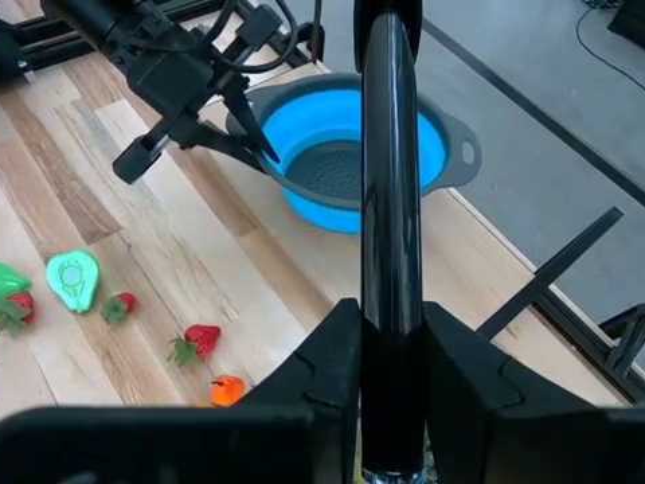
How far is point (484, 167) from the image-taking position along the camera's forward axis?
5.647 feet

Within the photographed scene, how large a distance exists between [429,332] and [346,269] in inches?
16.05

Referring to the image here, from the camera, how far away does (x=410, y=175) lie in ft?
0.329

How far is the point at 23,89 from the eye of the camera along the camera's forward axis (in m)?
0.595

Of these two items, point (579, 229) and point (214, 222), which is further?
point (579, 229)

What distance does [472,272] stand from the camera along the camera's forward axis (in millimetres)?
457

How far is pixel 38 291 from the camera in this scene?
46.0 centimetres

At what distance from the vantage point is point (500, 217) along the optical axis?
160.4 cm

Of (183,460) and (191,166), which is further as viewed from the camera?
(191,166)

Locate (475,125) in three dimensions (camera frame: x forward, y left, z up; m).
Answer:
(1.834, -0.650, 0.494)

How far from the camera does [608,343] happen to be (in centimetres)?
45.9

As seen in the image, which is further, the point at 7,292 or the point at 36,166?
the point at 36,166

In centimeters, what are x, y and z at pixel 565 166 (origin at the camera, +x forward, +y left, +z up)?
(175.7, -100.4, 31.5)

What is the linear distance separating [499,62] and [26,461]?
2.376 meters

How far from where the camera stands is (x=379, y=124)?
0.342ft

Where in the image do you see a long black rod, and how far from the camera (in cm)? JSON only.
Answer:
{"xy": [386, 202], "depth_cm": 9.8}

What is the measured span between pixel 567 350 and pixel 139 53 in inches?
19.77

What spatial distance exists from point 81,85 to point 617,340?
742 mm
